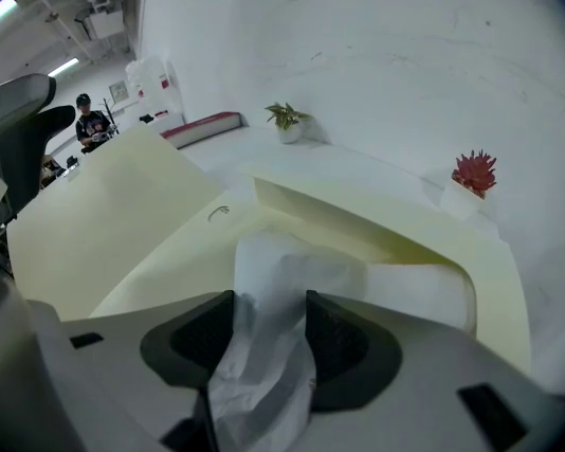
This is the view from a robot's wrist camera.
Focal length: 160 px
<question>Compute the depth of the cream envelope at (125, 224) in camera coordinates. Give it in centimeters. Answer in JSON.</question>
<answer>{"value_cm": 13.7}</answer>
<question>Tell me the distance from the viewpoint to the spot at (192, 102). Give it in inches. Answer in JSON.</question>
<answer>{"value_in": 27.7}</answer>
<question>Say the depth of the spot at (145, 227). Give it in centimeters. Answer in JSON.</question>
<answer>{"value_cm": 14.7}</answer>
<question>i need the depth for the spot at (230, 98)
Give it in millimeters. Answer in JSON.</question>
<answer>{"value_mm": 452}</answer>
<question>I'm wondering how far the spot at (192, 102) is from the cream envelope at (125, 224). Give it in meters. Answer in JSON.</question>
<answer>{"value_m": 0.994}</answer>
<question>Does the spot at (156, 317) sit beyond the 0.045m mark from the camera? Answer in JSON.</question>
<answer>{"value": true}</answer>
